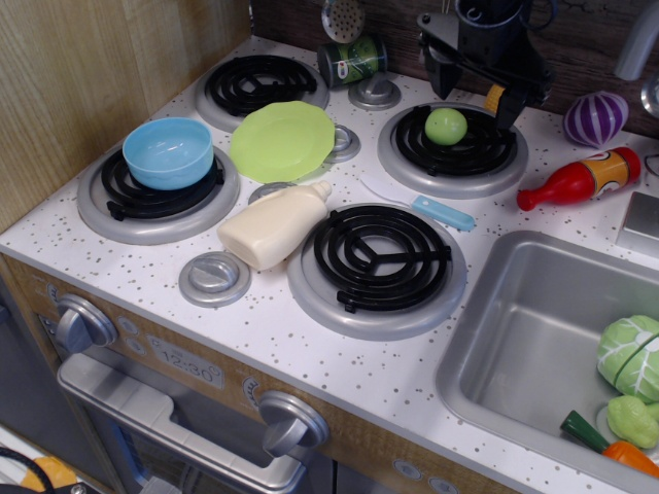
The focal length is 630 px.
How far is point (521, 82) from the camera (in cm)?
42.4
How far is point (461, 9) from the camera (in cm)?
38.3
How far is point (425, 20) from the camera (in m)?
0.44
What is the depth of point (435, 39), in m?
0.44
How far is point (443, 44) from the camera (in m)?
0.45
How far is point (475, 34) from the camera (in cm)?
39.8
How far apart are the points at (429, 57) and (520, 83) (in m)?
0.07
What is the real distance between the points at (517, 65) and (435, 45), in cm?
6.2
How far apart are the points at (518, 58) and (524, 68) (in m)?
0.009
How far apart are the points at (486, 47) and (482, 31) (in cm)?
2.7
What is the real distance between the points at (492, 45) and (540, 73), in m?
0.04
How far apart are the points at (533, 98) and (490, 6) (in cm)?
8.9
